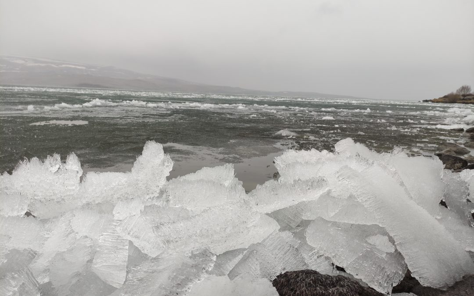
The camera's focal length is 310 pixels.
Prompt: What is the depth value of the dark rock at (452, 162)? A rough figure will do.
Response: 3.6 meters.

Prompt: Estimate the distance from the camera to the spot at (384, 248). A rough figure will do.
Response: 1.6 meters.

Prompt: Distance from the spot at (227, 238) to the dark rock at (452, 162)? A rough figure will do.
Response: 3.3 meters.

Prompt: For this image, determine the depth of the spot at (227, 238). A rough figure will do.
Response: 1.6 meters.

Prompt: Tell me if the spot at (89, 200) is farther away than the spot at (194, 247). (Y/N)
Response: Y.

